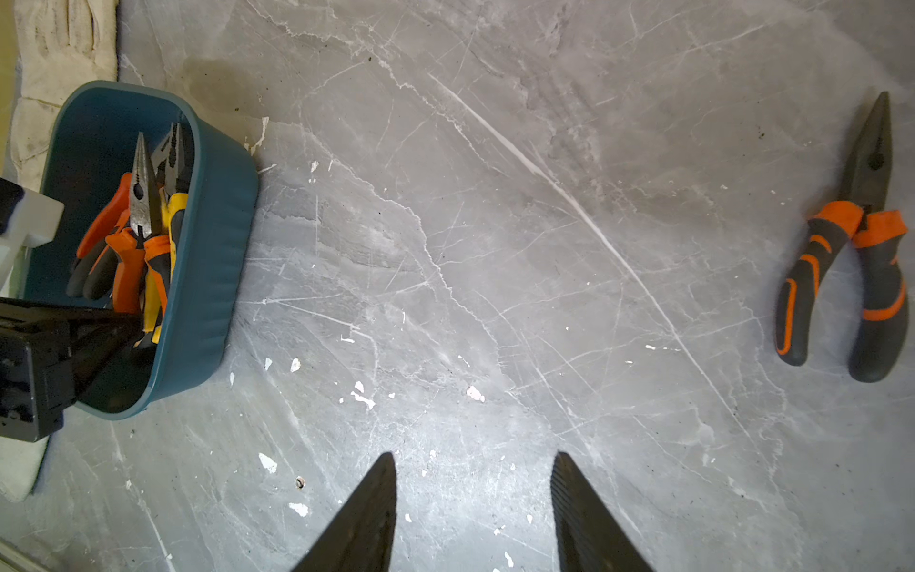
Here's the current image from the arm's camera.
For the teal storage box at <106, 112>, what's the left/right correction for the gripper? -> 30.4 centimetres to the left.
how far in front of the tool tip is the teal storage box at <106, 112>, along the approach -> Roughly 23.6 centimetres.
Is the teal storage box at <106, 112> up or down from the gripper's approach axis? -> Up.
